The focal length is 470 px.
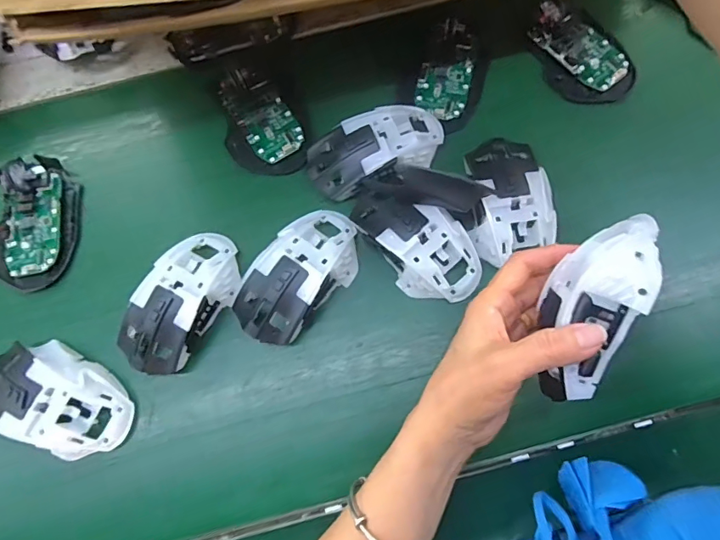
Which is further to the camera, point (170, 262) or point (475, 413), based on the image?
point (170, 262)

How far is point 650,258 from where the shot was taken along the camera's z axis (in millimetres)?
241

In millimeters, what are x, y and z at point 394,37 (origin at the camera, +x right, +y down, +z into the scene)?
(33, -218, 442)

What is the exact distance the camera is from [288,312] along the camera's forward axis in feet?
1.17

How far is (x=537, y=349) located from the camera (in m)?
0.24

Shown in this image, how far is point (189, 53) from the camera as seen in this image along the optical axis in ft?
1.44

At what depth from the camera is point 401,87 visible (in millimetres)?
421

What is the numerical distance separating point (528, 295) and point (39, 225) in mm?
397

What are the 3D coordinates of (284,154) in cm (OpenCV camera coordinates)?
(-6.5, -9.9, 41.0)

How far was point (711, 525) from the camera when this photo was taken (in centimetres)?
23.1

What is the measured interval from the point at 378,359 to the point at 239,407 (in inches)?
4.43

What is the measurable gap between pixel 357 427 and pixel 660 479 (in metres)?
0.22

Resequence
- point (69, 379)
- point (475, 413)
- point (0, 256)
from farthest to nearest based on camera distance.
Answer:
point (0, 256)
point (69, 379)
point (475, 413)

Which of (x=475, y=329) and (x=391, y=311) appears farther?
(x=391, y=311)

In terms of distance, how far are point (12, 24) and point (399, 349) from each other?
12.71 inches

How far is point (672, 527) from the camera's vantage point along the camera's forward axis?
243 mm

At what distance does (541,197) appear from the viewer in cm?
35.5

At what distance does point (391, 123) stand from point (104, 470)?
34.7cm

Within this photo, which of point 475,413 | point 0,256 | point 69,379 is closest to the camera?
point 475,413

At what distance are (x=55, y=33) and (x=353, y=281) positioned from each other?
254 millimetres

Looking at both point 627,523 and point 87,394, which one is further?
point 87,394

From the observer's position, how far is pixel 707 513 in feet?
0.79

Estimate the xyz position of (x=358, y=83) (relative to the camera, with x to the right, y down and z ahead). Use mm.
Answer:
(0, -169, 428)
